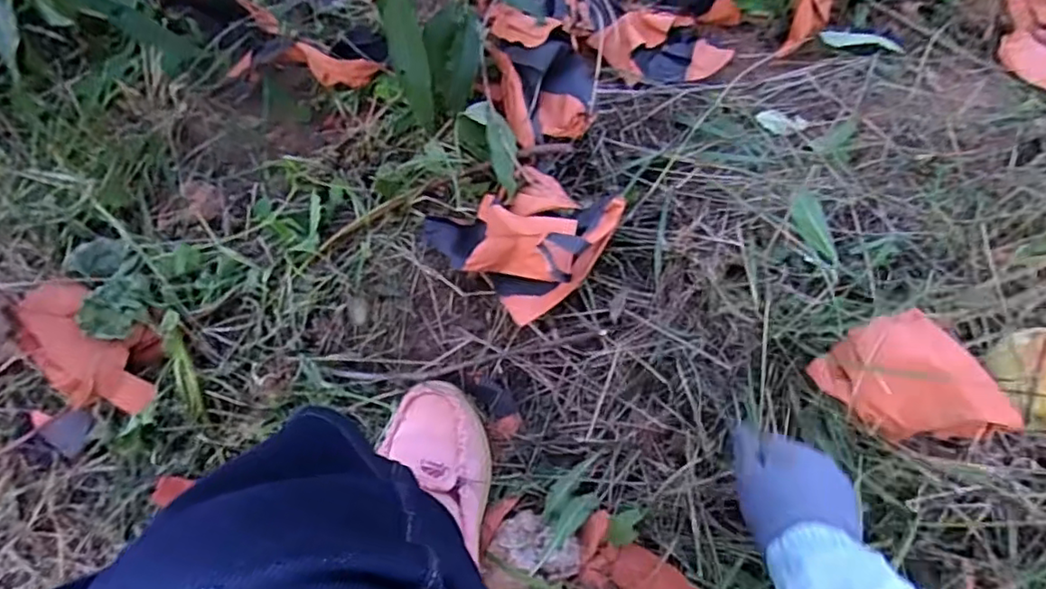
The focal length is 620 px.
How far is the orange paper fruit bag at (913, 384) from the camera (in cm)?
50.5
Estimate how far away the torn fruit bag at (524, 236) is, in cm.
61.5
